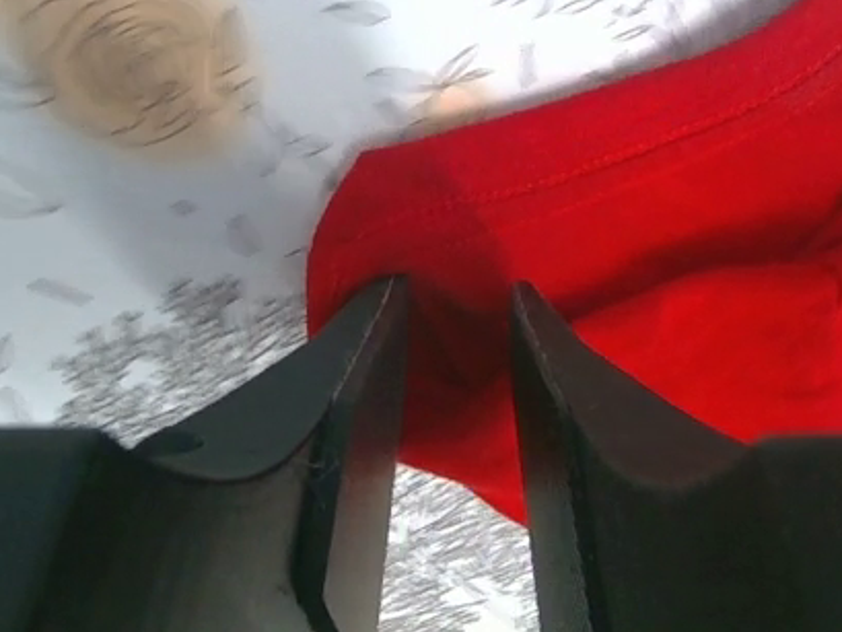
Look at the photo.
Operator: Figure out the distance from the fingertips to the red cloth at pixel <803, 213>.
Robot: 3 in.
